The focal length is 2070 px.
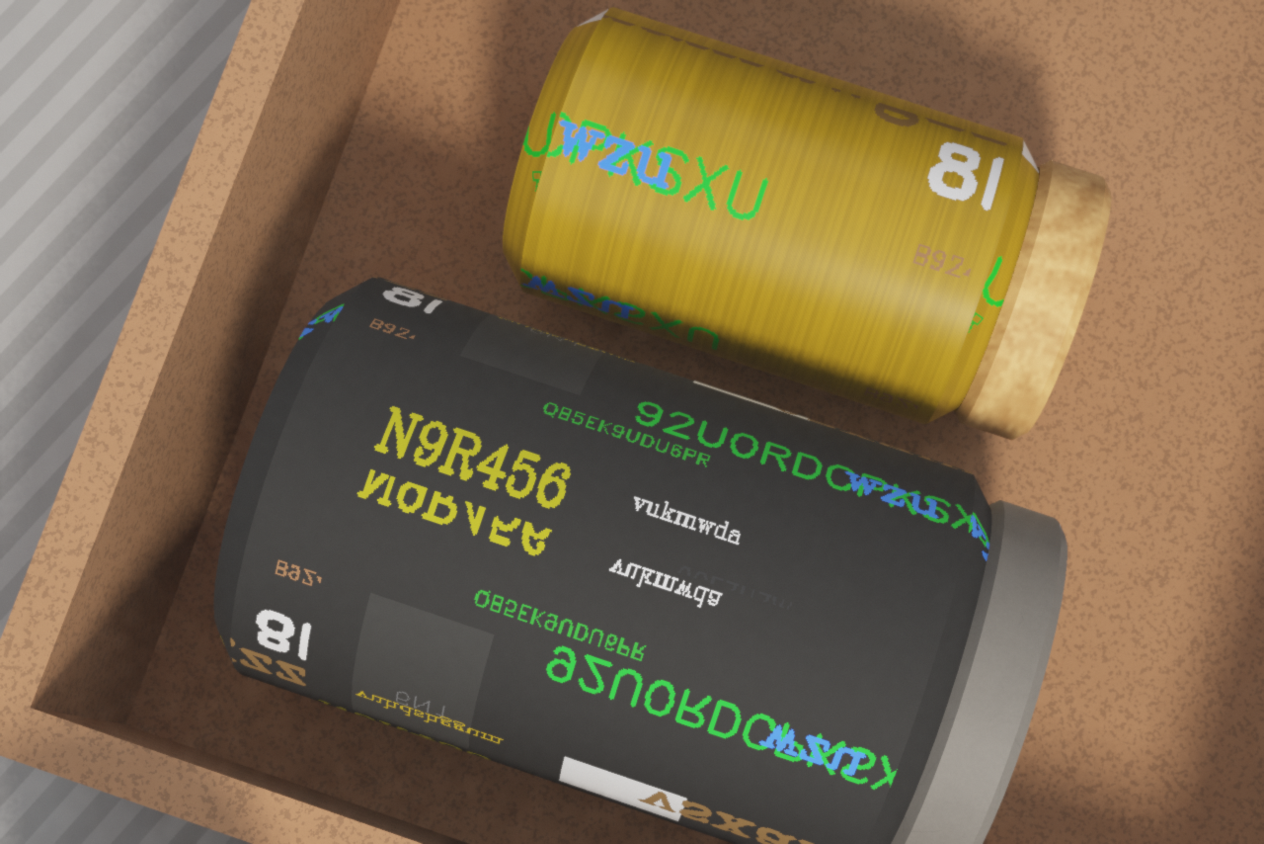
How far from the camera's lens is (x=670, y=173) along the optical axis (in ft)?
1.323

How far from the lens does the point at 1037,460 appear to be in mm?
455

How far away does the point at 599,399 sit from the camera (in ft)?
1.256

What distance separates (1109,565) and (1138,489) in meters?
0.018

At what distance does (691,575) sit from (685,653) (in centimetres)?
1.4

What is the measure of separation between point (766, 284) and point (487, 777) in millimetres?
123

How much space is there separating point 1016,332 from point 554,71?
105mm

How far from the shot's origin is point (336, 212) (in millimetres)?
465

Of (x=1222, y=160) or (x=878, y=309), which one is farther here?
(x=1222, y=160)

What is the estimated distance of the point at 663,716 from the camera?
14.58 inches

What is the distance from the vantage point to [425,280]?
0.462 m

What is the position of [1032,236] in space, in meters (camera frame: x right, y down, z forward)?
(0.078, -0.036, 0.404)

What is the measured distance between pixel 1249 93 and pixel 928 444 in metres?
0.110

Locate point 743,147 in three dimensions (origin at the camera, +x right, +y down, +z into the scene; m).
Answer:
(0.022, -0.053, 0.403)

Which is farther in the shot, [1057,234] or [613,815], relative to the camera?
[613,815]

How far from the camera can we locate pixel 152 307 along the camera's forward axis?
15.25 inches

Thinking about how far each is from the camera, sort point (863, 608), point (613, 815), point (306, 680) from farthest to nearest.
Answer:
point (613, 815) > point (306, 680) > point (863, 608)

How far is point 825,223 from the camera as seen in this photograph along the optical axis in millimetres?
401

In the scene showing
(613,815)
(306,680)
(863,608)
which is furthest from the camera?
(613,815)

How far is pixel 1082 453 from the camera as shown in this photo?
455 millimetres

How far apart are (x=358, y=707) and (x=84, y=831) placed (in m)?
0.088

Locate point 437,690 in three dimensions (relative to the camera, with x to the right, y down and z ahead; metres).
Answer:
(-0.035, 0.049, 0.379)

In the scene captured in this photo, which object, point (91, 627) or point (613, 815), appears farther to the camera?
point (613, 815)
